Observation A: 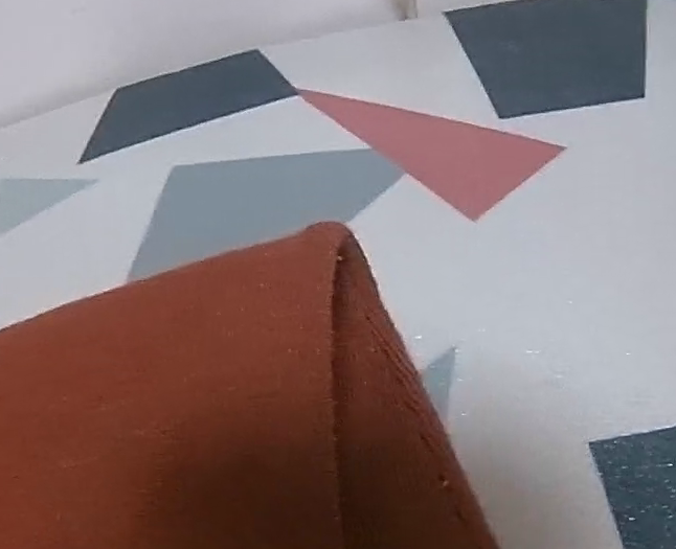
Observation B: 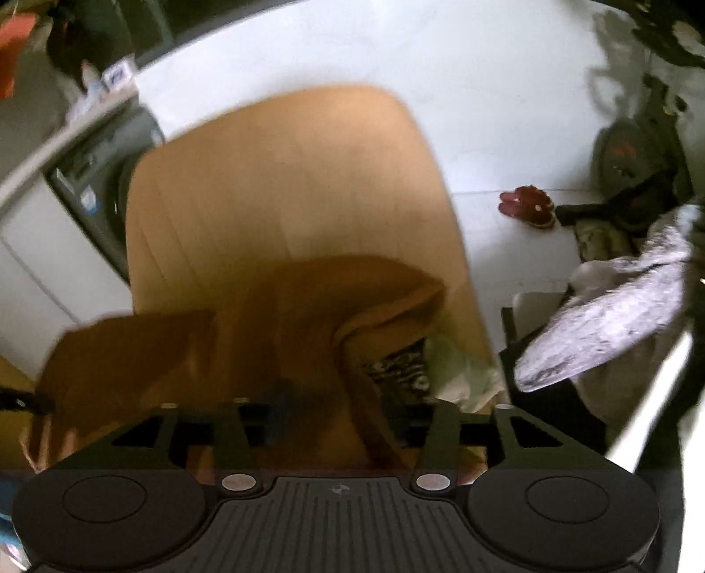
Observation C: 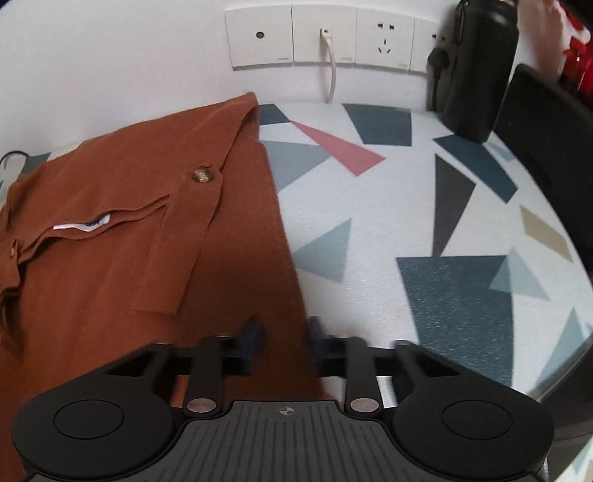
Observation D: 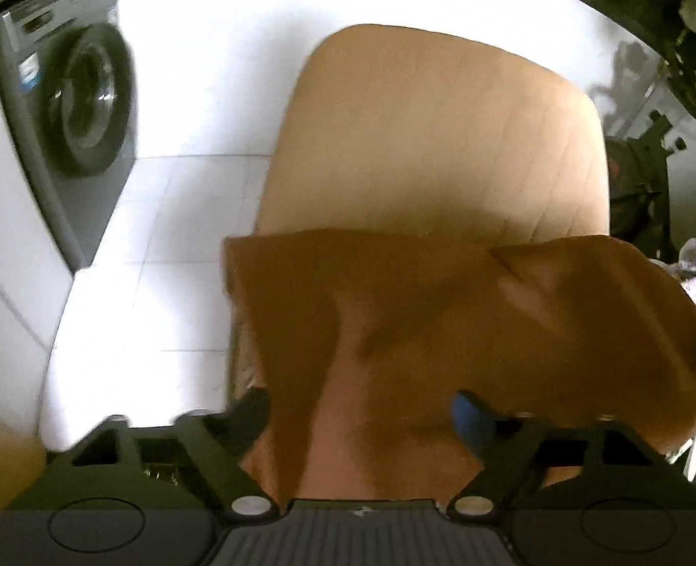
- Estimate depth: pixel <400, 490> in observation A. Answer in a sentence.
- The distance from the camera to pixel <400, 490> in observation A is 6.5 inches.
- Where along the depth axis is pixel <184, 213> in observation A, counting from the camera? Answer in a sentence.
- The z-distance from the camera to pixel <184, 213> in observation A is 11.8 inches.
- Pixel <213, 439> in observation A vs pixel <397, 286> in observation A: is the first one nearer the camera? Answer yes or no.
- Yes.
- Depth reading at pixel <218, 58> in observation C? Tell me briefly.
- Pixel <218, 58> in observation C sits 11.7 inches from the camera.
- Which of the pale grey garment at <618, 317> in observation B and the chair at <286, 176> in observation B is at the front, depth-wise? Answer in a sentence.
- For the pale grey garment at <618, 317> in observation B versus the chair at <286, 176> in observation B, closer to the camera is the pale grey garment.
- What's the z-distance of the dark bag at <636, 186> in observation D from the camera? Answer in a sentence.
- The distance between the camera and the dark bag at <636, 186> in observation D comes out to 42.7 inches.
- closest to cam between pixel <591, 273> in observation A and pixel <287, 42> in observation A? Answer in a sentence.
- Out of pixel <591, 273> in observation A and pixel <287, 42> in observation A, closest to the camera is pixel <591, 273> in observation A.
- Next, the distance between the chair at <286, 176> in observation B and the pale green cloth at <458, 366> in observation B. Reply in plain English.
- Straight-line distance, the chair at <286, 176> in observation B to the pale green cloth at <458, 366> in observation B: 9.8 inches.
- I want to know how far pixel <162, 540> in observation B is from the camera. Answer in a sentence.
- The distance from the camera to pixel <162, 540> in observation B is 1.4 inches.
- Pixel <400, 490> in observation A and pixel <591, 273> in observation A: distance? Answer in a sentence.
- The segment joining pixel <400, 490> in observation A and pixel <591, 273> in observation A has a length of 3.9 inches.
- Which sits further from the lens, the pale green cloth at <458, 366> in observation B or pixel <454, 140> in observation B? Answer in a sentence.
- For pixel <454, 140> in observation B versus the pale green cloth at <458, 366> in observation B, the deeper object is pixel <454, 140> in observation B.
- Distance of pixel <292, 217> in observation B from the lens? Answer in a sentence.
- The distance between the lens and pixel <292, 217> in observation B is 13.5 inches.
